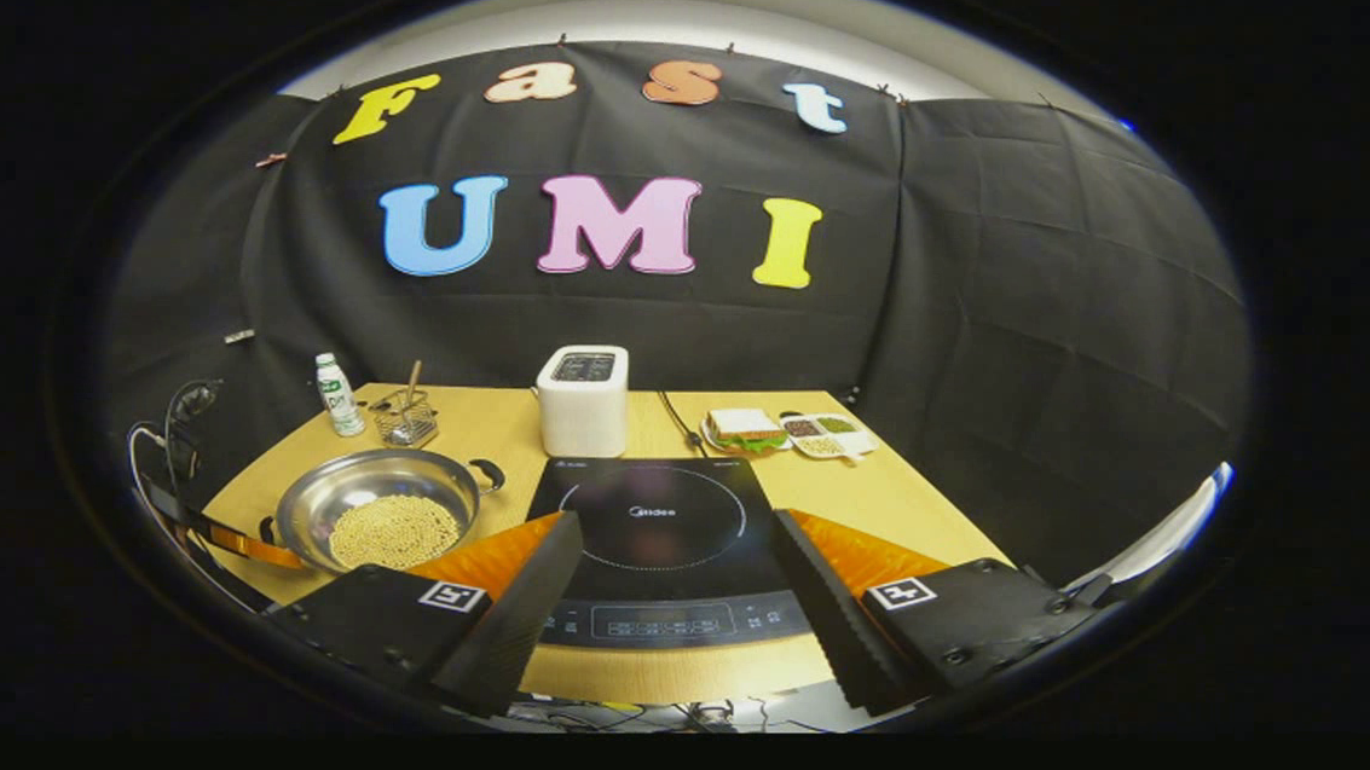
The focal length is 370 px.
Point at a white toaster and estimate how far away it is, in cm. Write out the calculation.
Position in the image: (583, 400)
Edges: (538, 401), (628, 401)
Apparent size = 628 − 538 = 90 px
Physical size ≈ 12.6 cm
Distance = focal length × physical size / apparent size = 370 × 12.6 / 90 = 51.8 cm
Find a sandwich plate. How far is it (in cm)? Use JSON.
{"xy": [746, 428], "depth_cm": 57.9}
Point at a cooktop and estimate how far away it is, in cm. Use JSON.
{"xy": [655, 521], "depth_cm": 37.7}
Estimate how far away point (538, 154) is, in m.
0.67
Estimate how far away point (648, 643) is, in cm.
22.4
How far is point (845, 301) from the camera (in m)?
0.96
